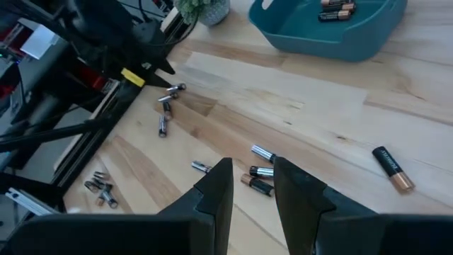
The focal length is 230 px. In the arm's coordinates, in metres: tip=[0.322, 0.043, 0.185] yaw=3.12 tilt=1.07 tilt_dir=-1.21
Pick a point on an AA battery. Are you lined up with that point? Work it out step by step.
AA battery: at (400, 180)
Spot straight below the gripper: (342, 230)
Gap right in the picture ~ 0.066 m
Gap up in the picture ~ 0.039 m
Picture right, in the arm's axes = (cos(yaw), sin(yaw)) = (cos(3.12), sin(3.12)) = (-1.000, 0.022)
Picture up, in the arm's axes = (-sin(yaw), cos(yaw)) = (-0.022, -1.000)
Move = gap right * picture right + gap up * picture up = 0.066 * (-1.000, 0.022) + 0.039 * (-0.022, -1.000) = (-0.067, -0.038) m
Target = tip + move = (0.322, 0.043) + (-0.067, -0.038) = (0.255, 0.005) m
Length of the move = sqrt((-0.067)**2 + (-0.038)**2) = 0.077 m
Lined up (within 0.02 m)? 0.077 >= 0.02, so no
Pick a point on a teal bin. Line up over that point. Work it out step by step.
Teal bin: at (350, 40)
Spot straight below the gripper: (342, 230)
Gap right in the picture ~ 0.073 m
Gap up in the picture ~ 0.199 m
Picture right, in the arm's axes = (cos(yaw), sin(yaw)) = (cos(3.12), sin(3.12)) = (-1.000, 0.022)
Picture up, in the arm's axes = (-sin(yaw), cos(yaw)) = (-0.022, -1.000)
Move = gap right * picture right + gap up * picture up = 0.073 * (-1.000, 0.022) + 0.199 * (-0.022, -1.000) = (-0.077, -0.197) m
Target = tip + move = (0.322, 0.043) + (-0.077, -0.197) = (0.245, -0.154) m
Length of the move = sqrt((-0.077)**2 + (-0.197)**2) = 0.212 m
Lined up to begin with (within 0.02 m)? 0.212 >= 0.02, so no
